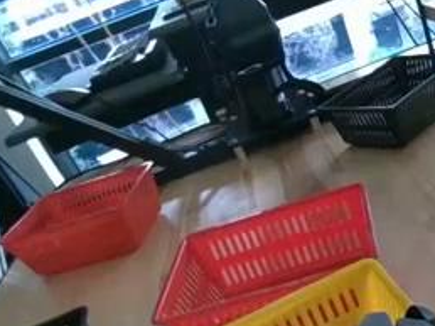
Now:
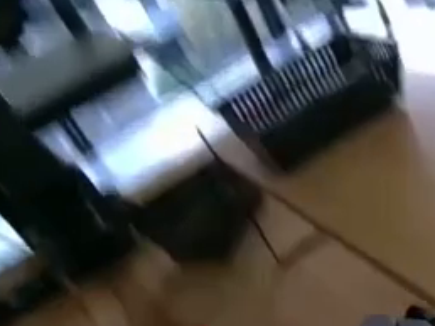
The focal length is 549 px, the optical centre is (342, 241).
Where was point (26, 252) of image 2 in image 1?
[208, 121]
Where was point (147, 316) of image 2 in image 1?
[304, 187]
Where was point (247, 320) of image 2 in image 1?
[408, 203]
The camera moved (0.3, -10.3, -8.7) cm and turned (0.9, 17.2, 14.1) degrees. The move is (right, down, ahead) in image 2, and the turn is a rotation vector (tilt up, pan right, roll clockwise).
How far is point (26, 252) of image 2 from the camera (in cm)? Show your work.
Same point in image 1: (208, 121)
Lens distortion: small
Without the rotation = (208, 121) rotated by (-0.9, -17.2, -14.1) degrees = (-14, 177)
Shift in y = 177 - 252 = -75 px
Pixels from centre = 177 - 241 = -64 px
Depth = (focal length × move down - pixels from centre × move ahead) / shift = (549 × (-10.3) - (-64) × (-8.7)) / (-75) = (-5654.7 - 556.8) / (-75) = -6211.5 / (-75) = 82.8 cm
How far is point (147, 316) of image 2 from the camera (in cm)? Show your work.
Same point in image 1: (304, 187)
Lens distortion: small
Without the rotation = (304, 187) rotated by (-0.9, -17.2, -14.1) degrees = (119, 225)
Shift in y = 225 - 316 = -91 px
Pixels from centre = 225 - 241 = -16 px
Depth = (focal length × move down - pixels from centre × move ahead) / shift = (549 × (-10.3) - (-16) × (-8.7)) / (-91) = (-5654.7 - 139.2) / (-91) = -5793.9 / (-91) = 63.7 cm
